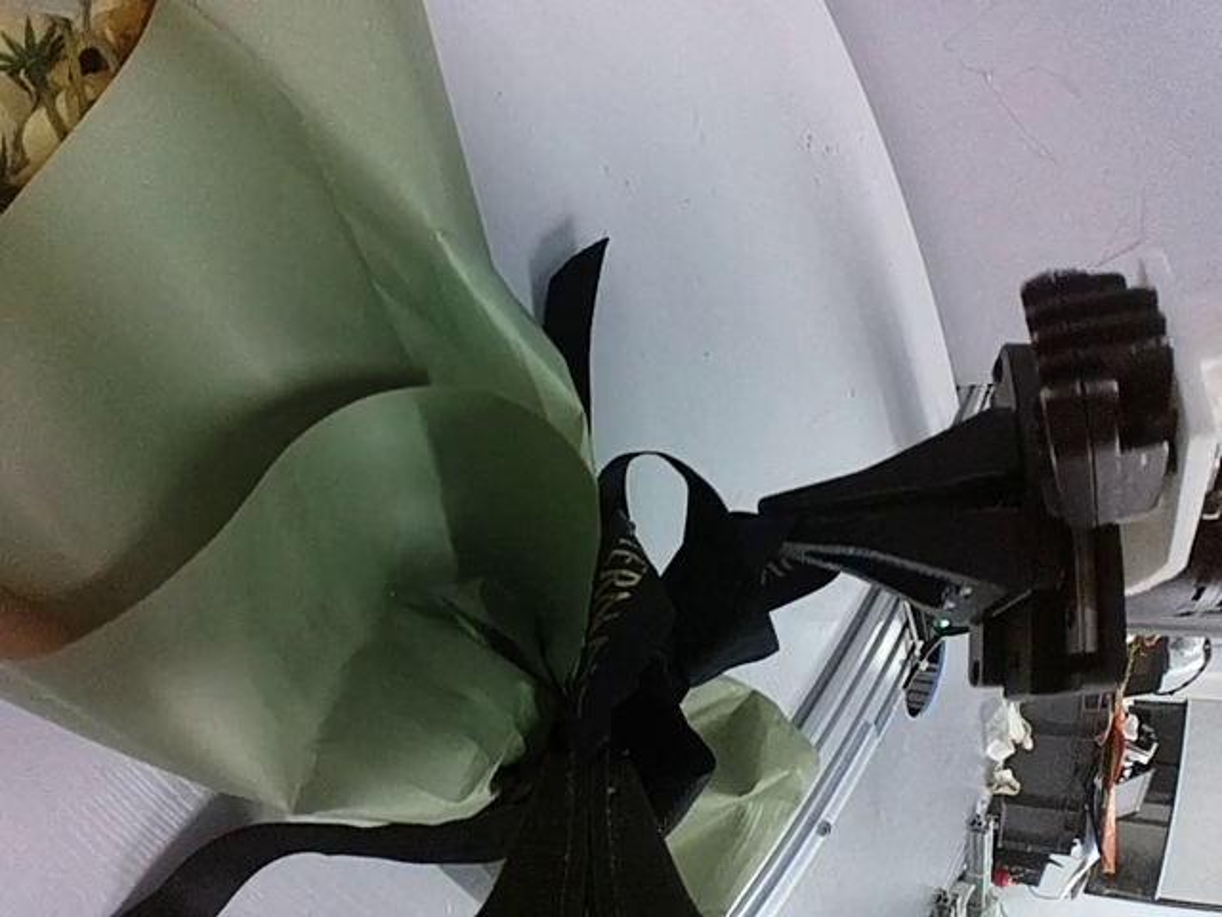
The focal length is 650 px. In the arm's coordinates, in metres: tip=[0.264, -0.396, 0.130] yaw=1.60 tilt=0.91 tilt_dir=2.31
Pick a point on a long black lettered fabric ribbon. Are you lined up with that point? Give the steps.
Long black lettered fabric ribbon: at (625, 768)
Spot straight below the gripper: (319, 643)
Gap right in the image ≈ -0.004 m
Gap up in the image ≈ 0.006 m, after correcting for the viewing angle (in raw pixels, the point is below the landing spot)
Image right, in the arm's axes = (cos(yaw), sin(yaw)) = (cos(1.60), sin(1.60)) = (-0.029, 1.000)
Image up, in the arm's axes = (-sin(yaw), cos(yaw)) = (-1.000, -0.029)
Move = gap right × image right + gap up × image up = -0.004 × (-0.029, 1.000) + 0.006 × (-1.000, -0.029) = (-0.006, -0.004) m
Goal = tip + move = (0.264, -0.396) + (-0.006, -0.004) = (0.258, -0.400) m
Length of the move = √((-0.006)² + (-0.004)²) = 0.007 m
Lined up (within 0.02 m)? 0.007 < 0.02, so yes
